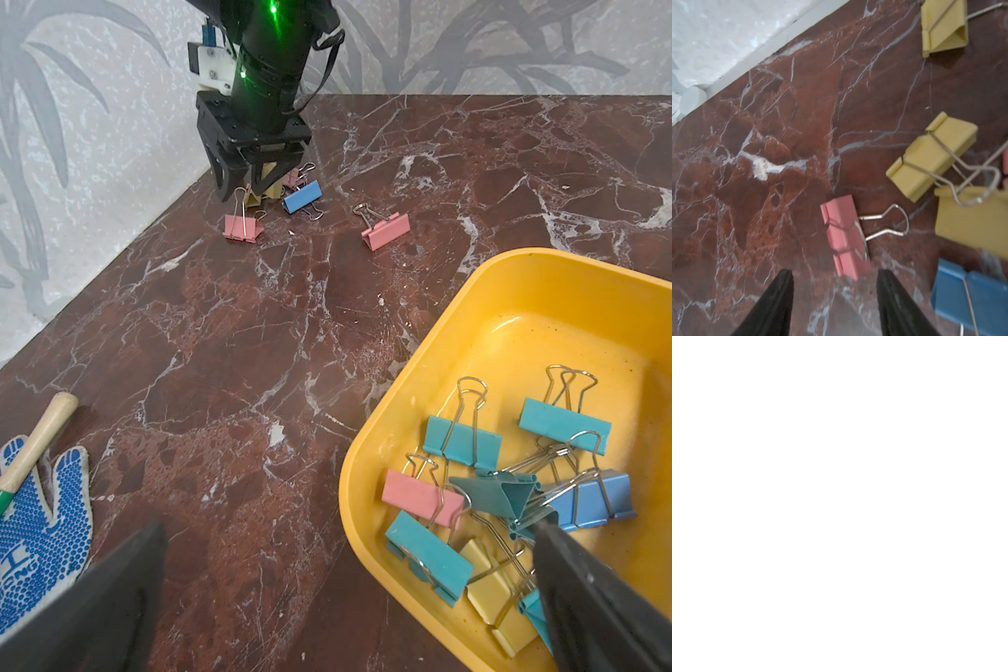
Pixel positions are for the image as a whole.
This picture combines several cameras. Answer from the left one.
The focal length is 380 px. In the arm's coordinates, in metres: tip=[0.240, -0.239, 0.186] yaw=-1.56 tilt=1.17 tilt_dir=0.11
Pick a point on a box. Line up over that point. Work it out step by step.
Box: at (626, 325)
Going straight down, the gripper lands at: (398, 603)
Error right in the picture ≈ 0.179 m
Error up in the picture ≈ 0.159 m
Picture right, in the arm's axes = (cos(yaw), sin(yaw)) = (cos(-1.56), sin(-1.56)) = (0.011, -1.000)
Picture up, in the arm's axes = (-sin(yaw), cos(yaw)) = (1.000, 0.011)
Move = error right · picture right + error up · picture up = 0.179 · (0.011, -1.000) + 0.159 · (1.000, 0.011) = (0.161, -0.177) m
Goal = tip + move = (0.240, -0.239) + (0.161, -0.177) = (0.401, -0.416) m
Distance to move = √(0.161² + (-0.177)²) = 0.239 m
Lined up before moving (within 0.02 m)? 0.239 ≥ 0.02, so no
